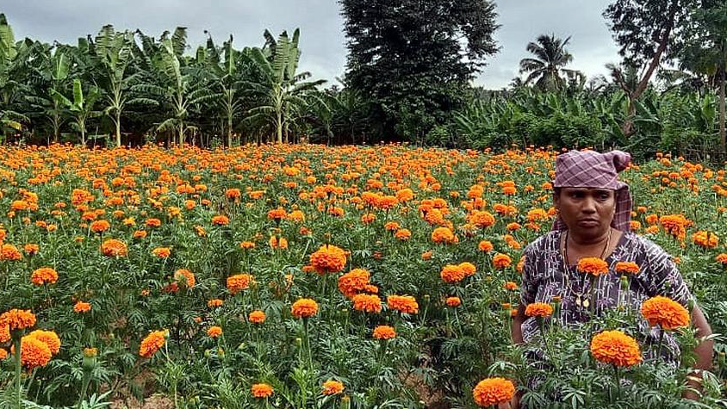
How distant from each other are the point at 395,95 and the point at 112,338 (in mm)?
20251

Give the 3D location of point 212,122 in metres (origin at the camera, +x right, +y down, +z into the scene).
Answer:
(-4.55, -2.46, 18.97)

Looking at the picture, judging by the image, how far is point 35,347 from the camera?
1571 millimetres

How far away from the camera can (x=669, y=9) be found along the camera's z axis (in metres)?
24.8

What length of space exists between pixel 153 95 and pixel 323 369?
15878 mm

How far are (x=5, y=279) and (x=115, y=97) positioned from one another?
14.2 meters

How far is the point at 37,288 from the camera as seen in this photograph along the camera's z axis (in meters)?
3.11

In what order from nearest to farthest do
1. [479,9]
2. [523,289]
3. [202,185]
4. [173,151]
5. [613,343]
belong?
[613,343]
[523,289]
[202,185]
[173,151]
[479,9]

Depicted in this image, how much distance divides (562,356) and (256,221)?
2730mm

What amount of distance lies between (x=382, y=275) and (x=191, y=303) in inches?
37.6

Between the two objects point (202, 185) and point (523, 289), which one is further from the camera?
point (202, 185)

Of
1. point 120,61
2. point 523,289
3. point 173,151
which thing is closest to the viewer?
point 523,289

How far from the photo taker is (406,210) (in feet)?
14.4

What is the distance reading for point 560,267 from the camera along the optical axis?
102 inches

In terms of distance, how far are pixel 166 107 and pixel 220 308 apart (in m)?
15.4

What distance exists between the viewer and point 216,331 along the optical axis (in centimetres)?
246

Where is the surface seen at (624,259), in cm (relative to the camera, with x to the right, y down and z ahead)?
(96, 20, 247)

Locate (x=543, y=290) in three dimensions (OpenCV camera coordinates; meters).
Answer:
(0.69, 0.33, 2.54)

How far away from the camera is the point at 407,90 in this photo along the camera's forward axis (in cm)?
2240

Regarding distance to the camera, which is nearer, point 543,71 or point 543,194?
point 543,194

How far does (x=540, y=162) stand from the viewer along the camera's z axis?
863 centimetres

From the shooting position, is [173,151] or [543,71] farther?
[543,71]

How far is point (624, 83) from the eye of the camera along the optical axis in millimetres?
28022
